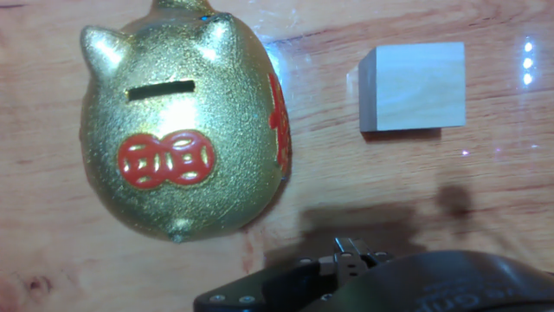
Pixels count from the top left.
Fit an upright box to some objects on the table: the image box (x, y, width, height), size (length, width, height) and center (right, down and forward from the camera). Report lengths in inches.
wooden cube block: [359, 42, 107, 90], [2.5, 2.2, 2.4], [3.8, -1.9, 11.7] in

